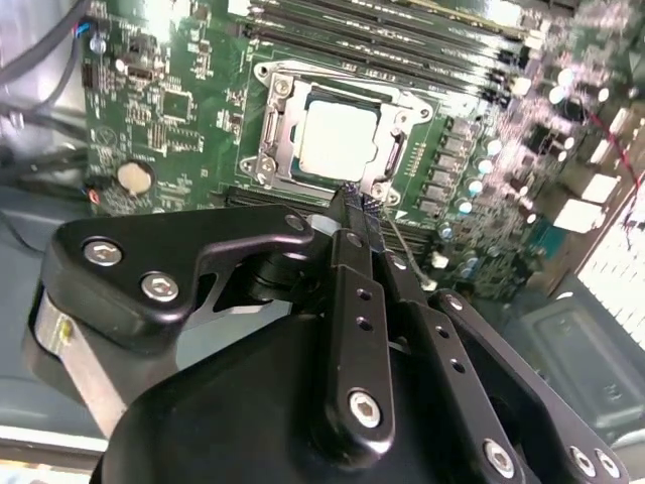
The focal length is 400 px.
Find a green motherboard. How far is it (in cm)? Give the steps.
Pixel: (448, 106)
Endpoints: (91, 149), (610, 149)
Apparent size = 610 - 91 = 519 px
Physical size: about 30.4 cm
Depth = focal length * physical size / apparent size = 400 * 30.4 / 519 = 23.4 cm
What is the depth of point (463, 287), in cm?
29.5
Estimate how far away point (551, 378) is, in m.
0.21
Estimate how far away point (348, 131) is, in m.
0.23
